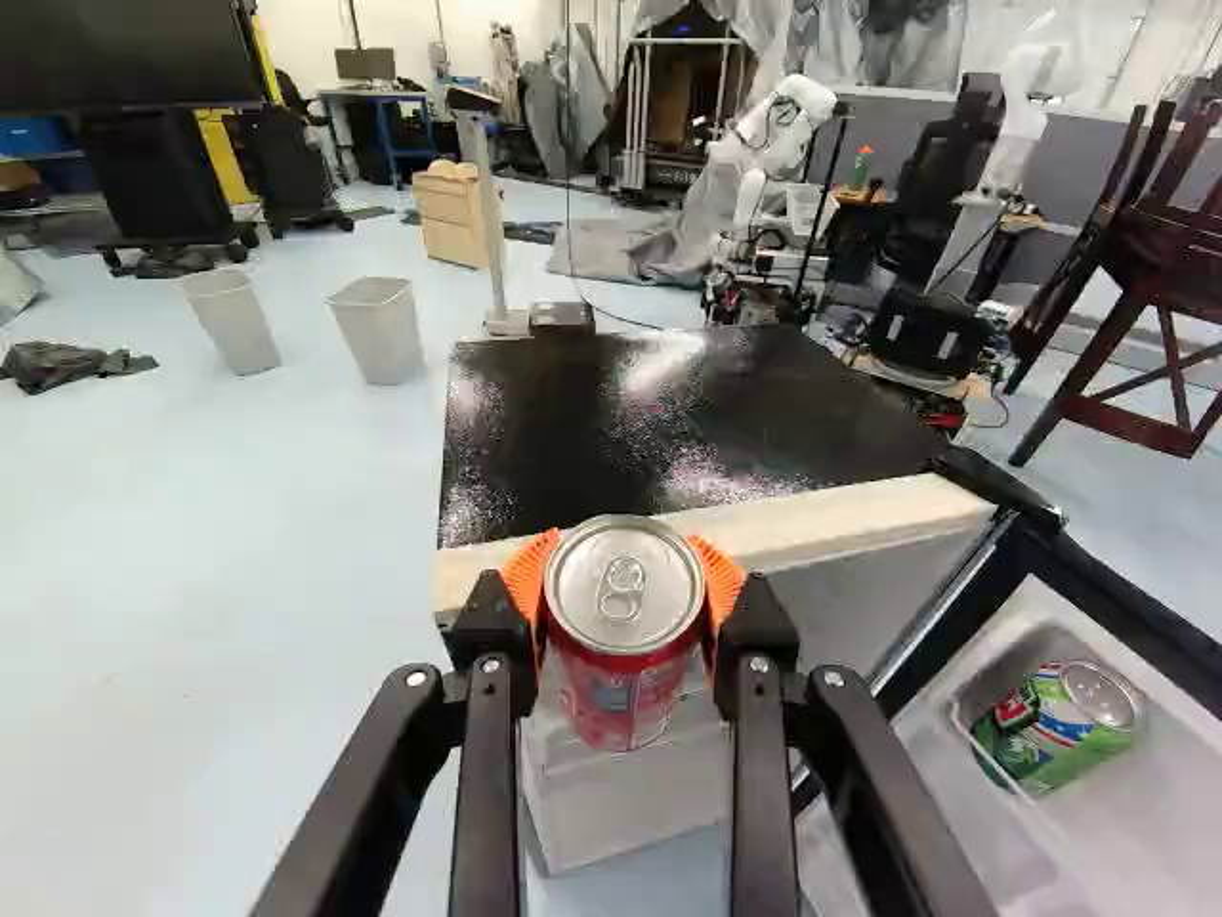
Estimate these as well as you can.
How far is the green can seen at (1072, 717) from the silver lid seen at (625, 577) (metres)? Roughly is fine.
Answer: 0.36 metres
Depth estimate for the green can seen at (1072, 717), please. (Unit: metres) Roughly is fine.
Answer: 0.30 metres
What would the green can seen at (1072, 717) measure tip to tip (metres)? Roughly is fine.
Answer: 0.11 metres
